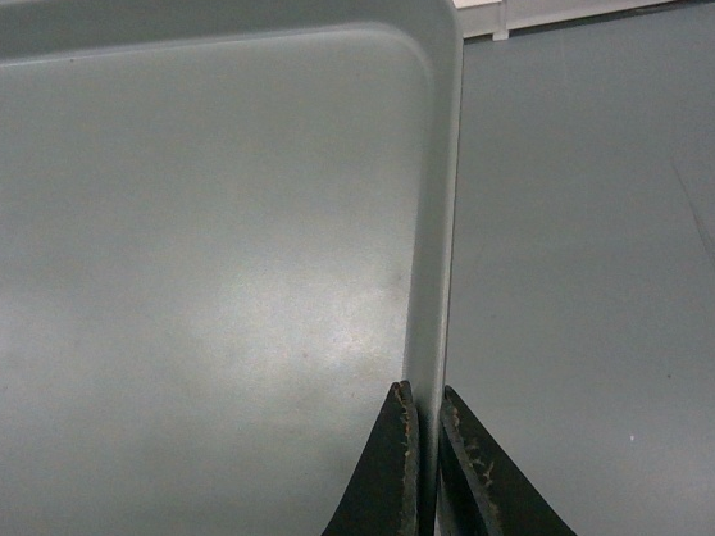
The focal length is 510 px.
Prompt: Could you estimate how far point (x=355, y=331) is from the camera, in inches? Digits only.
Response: 4.4

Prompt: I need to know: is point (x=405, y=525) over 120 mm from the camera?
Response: no

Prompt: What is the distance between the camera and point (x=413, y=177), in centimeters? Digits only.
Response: 12.5

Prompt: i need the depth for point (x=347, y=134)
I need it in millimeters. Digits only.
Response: 135

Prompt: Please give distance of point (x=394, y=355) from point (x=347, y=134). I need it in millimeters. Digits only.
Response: 61

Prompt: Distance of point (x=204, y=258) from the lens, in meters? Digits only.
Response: 0.128

